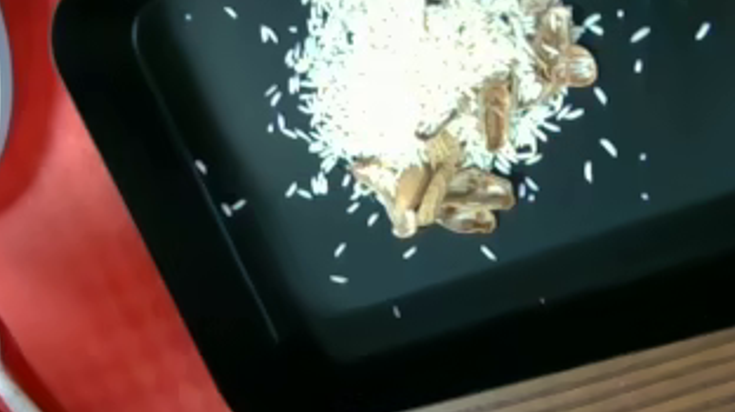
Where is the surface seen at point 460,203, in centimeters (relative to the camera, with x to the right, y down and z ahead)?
(3.4, -0.1, 28.3)

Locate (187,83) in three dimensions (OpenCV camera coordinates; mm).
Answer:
(-72, -49, 302)

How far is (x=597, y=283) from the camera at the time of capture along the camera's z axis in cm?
28.4

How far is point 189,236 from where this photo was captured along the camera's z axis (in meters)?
0.302

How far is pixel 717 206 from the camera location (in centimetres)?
26.5

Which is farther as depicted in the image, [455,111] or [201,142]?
[201,142]

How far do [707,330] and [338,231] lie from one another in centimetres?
13.6

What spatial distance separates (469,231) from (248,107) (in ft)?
0.322

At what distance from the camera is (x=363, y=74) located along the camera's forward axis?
27.9 centimetres

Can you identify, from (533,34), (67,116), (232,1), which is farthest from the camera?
(67,116)

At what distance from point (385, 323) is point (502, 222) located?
0.213 feet

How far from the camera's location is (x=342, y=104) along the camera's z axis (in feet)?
0.937

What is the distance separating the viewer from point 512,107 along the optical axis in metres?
0.267

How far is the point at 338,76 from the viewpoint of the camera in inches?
11.15

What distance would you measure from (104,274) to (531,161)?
194mm

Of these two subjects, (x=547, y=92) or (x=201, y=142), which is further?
(x=201, y=142)

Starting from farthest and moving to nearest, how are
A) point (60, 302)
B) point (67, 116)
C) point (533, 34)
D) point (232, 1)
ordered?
point (60, 302) → point (67, 116) → point (232, 1) → point (533, 34)

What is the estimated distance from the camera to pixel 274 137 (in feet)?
0.980

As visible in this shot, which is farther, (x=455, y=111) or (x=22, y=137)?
(x=22, y=137)

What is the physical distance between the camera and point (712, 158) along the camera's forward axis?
0.261 metres

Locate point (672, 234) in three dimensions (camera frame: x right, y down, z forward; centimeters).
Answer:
(10.6, 1.0, 27.2)

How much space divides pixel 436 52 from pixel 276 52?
0.063 m

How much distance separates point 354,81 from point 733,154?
13.1 cm
